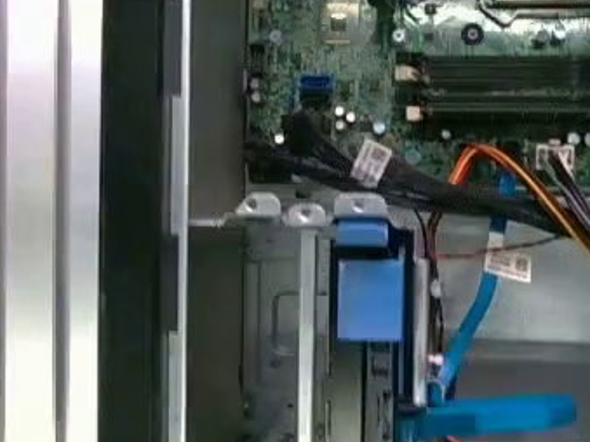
d(the surface at <223, 206>, the surface at <218, 375>) (mm): 81
d(the surface at <340, 308>, the surface at <242, 174>) (mm): 161
d(the surface at <63, 380>, the surface at <267, 282>) (mm): 136
distance from camera to the surface at <267, 282> (mm): 394
shallower of the surface at <218, 375> and the surface at <340, 308>: surface at <340, 308>
the surface at <63, 380> or the surface at <223, 206> nearer camera: surface at <223, 206>
the surface at <242, 174> depth (mm): 375
